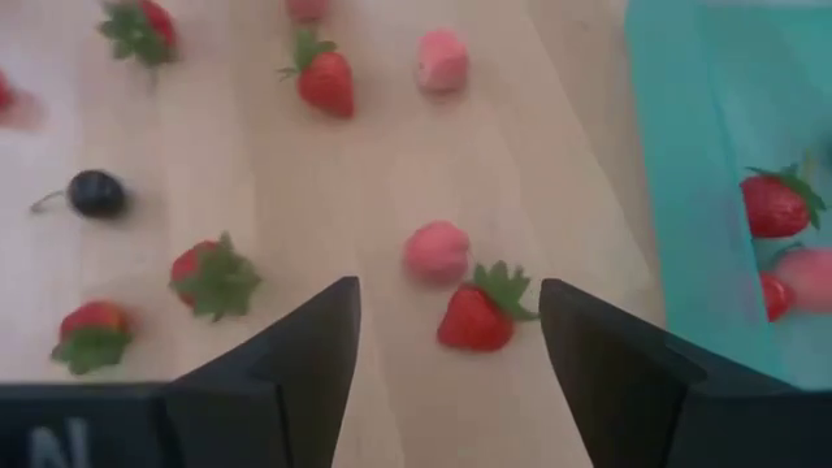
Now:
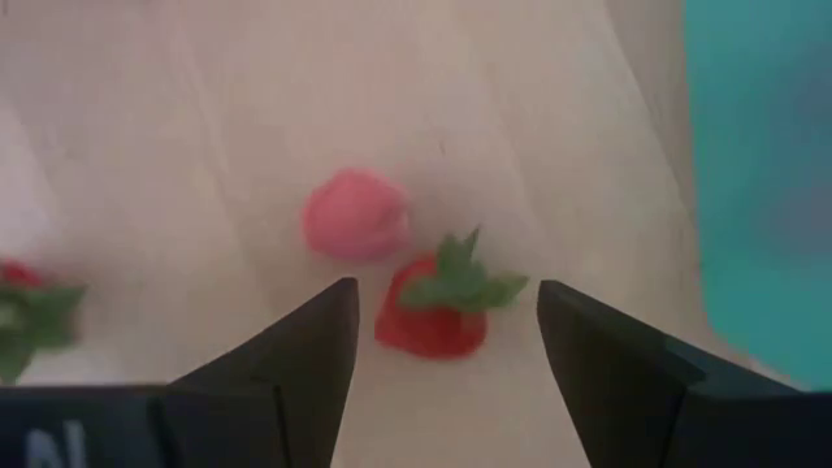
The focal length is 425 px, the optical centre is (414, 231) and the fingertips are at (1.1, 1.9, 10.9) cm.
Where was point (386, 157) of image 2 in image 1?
[458, 222]
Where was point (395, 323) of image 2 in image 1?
[453, 321]
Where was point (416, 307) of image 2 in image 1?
[466, 311]
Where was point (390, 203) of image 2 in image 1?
[461, 241]
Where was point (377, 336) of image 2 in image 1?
[438, 335]
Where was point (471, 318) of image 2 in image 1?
[503, 319]
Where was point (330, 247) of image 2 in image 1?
[422, 266]
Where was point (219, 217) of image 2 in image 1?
[350, 249]
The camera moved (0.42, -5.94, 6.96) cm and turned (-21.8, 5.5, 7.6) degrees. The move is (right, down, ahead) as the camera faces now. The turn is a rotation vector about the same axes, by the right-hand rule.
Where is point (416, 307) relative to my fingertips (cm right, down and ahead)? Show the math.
Match in image 1: (466, 311)
Lens distortion: small
With the camera's turn undone = (466, 311) rotated by (21.8, -5.5, -7.6) degrees = (424, 143)
Parallax in y = 143 - 307 = -164 px
Pixels from centre = 143 - 231 = -88 px
Depth = (focal length * move down - pixels from centre * move ahead) / parallax = (425 * (-5.94) - (-88) * 6.96) / (-164) = (-2524.5 - (-612.48)) / (-164) = -1912.02 / (-164) = 11.7 cm
Right of the camera = (x - centre x) * depth / focal length = (416 - 414) * 11.7 / 425 = 0.1 cm
Down from the camera = (y - centre y) * depth / focal length = (307 - 231) * 11.7 / 425 = 2.1 cm
From the fingertips = (right, down, depth) - fingertips = (0.1, 2.1, 11.7) - (1.1, 1.9, 10.9) = (-1.0, 0.2, 0.8) cm
Between the fingers? maybe
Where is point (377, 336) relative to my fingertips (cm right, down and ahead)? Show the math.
Match in image 1: (438, 335)
Lens distortion: small
With the camera's turn undone = (438, 335) rotated by (21.8, -5.5, -7.6) degrees = (399, 170)
Parallax in y = 170 - 336 = -166 px
Pixels from centre = 170 - 231 = -61 px
Depth = (focal length * move down - pixels from centre * move ahead) / parallax = (425 * (-5.94) - (-61) * 6.96) / (-166) = (-2524.5 - (-424.56)) / (-166) = -2099.94 / (-166) = 12.7 cm
Right of the camera = (x - centre x) * depth / focal length = (377 - 414) * 12.7 / 425 = -1.1 cm
Down from the camera = (y - centre y) * depth / focal length = (336 - 231) * 12.7 / 425 = 3.1 cm
From the fingertips = (right, down, depth) - fingertips = (-1.1, 3.1, 12.7) - (1.1, 1.9, 10.9) = (-2.2, 1.2, 1.8) cm
Between the fingers? no
